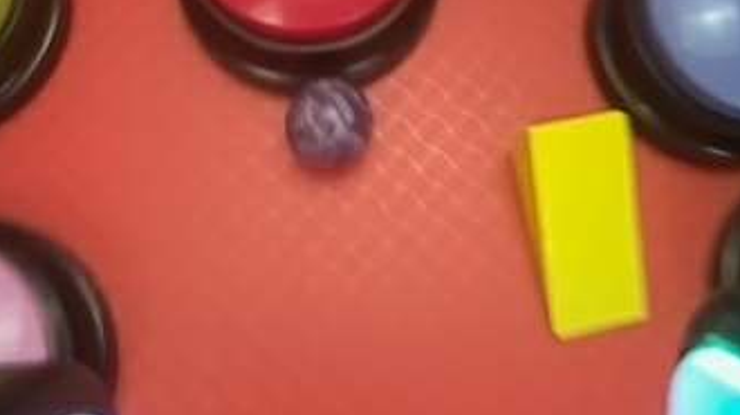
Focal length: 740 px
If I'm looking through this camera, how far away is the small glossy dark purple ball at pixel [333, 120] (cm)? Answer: 21.3 cm.
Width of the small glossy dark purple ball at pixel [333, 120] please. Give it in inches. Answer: 0.9 in.
